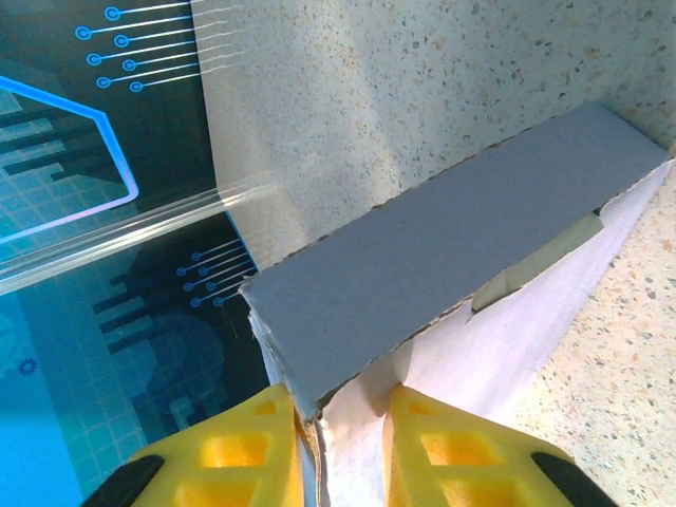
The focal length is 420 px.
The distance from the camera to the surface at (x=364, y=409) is 9 centimeters.
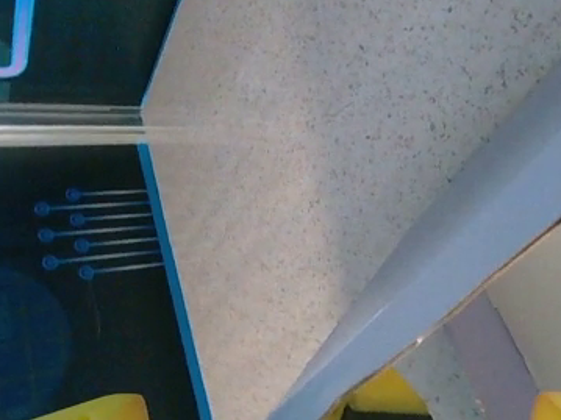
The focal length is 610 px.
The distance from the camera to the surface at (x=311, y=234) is 46 centimeters.
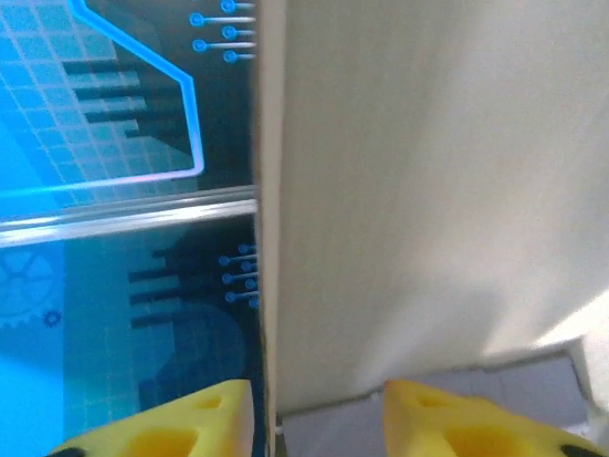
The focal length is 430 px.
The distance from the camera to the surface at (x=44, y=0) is 48 centimeters.
